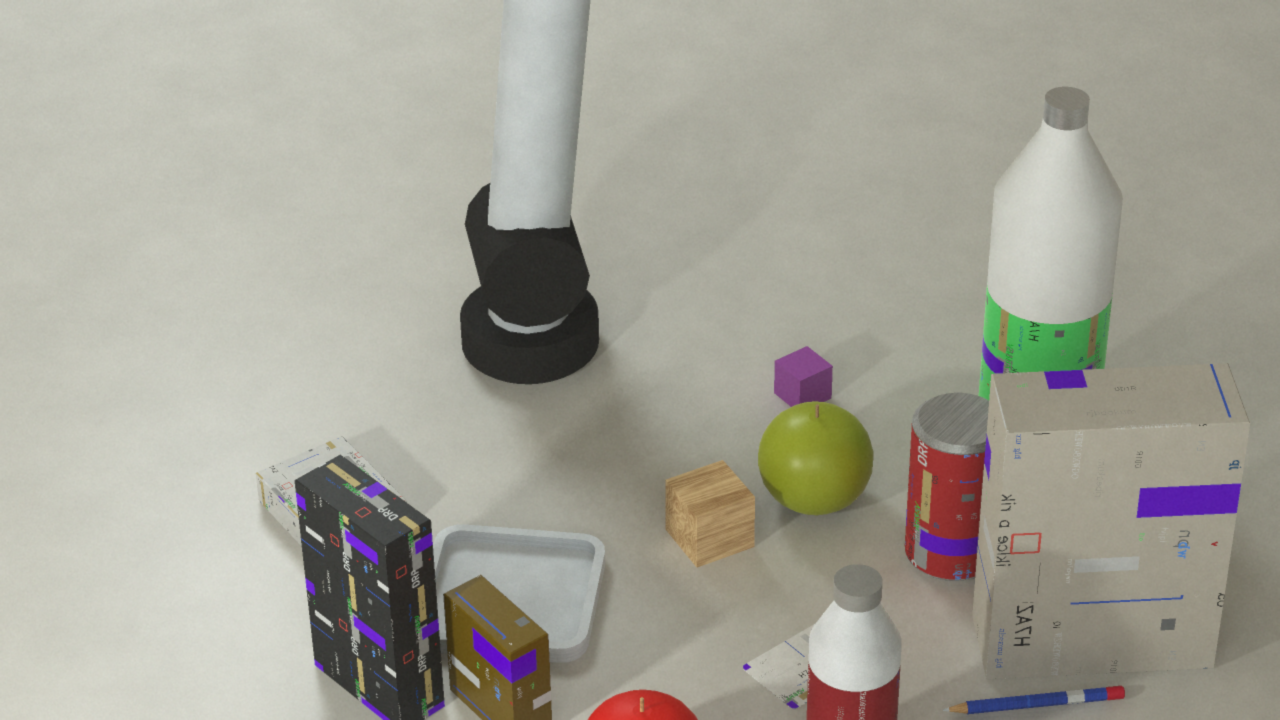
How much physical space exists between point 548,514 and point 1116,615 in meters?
0.422

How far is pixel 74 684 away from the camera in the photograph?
193.3 centimetres

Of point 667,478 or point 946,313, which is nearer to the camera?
point 667,478

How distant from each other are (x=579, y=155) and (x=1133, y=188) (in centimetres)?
46.7

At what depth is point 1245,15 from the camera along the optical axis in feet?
8.574

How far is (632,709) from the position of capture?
5.902 ft

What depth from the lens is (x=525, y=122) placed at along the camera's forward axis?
2073 mm

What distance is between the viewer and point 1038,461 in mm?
1812

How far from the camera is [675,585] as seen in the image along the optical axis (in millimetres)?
2005

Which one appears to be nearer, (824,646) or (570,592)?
(824,646)

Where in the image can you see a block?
(803, 377)

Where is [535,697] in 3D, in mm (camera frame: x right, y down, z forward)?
(-68, 219, 1862)

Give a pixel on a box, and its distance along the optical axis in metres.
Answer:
(371, 591), 1.832 metres

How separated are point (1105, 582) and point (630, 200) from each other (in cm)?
65.9

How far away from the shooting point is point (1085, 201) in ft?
6.350

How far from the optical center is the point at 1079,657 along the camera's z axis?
1918 millimetres

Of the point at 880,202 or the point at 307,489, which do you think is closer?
the point at 307,489

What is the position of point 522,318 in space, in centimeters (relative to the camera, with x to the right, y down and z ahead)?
(-8.8, -3.1, 215.7)

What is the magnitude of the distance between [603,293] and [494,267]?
17.8cm
